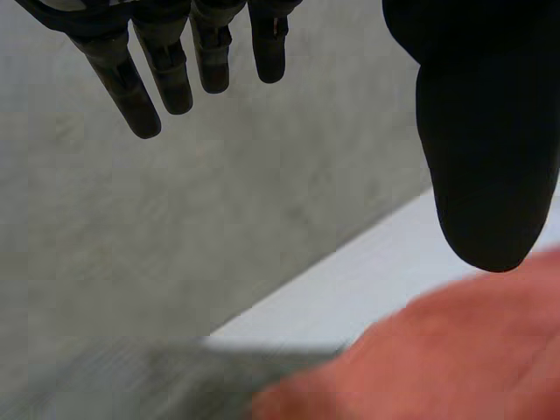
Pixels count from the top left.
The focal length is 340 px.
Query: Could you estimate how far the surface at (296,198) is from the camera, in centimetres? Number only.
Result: 66.5
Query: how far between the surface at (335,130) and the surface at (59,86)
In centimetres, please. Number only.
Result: 48.0
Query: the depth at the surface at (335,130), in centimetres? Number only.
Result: 69.3
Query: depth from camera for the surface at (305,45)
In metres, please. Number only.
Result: 0.663
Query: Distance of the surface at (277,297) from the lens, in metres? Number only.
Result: 0.624
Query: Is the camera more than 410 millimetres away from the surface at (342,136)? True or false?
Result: True
